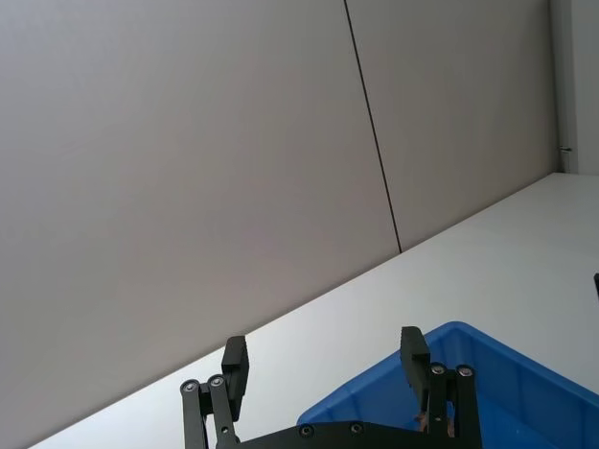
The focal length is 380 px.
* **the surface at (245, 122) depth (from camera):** 19.6 inches
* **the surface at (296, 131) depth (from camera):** 20.8 inches
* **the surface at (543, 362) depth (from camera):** 14.4 inches
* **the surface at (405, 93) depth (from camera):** 23.4 inches
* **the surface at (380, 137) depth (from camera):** 23.3 inches
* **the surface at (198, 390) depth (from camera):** 6.1 inches
